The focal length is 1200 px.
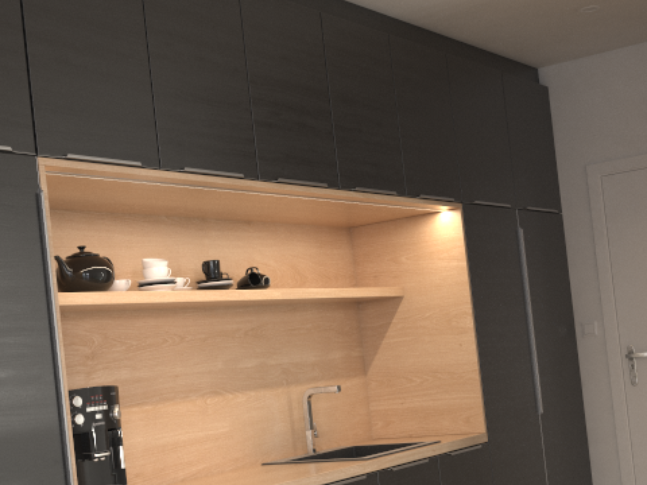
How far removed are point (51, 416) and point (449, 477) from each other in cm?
230

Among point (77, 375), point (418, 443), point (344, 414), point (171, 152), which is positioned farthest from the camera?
point (344, 414)

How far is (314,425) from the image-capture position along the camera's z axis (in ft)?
16.9

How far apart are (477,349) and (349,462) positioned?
113 cm

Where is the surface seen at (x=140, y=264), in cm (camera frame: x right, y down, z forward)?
(-69, 8, 449)

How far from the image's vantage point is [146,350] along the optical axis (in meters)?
4.44

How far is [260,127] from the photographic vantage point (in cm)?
425

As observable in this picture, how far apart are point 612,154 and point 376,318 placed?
164 centimetres

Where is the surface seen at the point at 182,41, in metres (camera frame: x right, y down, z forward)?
(-0.46, -0.65, 3.94)

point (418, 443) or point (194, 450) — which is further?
point (418, 443)

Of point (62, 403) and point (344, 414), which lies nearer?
point (62, 403)

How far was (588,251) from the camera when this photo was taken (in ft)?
21.1

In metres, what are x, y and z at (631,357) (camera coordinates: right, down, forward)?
(1.60, 0.60, 6.29)

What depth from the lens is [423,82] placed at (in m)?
5.35

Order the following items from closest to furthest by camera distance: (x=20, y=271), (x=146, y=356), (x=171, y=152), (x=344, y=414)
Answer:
(x=20, y=271) → (x=171, y=152) → (x=146, y=356) → (x=344, y=414)

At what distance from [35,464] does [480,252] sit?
294cm

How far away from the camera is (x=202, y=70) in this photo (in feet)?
13.1

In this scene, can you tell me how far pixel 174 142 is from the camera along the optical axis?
3825 millimetres

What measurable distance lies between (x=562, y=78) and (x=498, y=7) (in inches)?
51.8

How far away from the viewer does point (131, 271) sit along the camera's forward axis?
4.44 meters

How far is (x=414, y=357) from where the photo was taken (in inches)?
220

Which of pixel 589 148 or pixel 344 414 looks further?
pixel 589 148

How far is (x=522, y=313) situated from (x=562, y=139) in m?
1.14
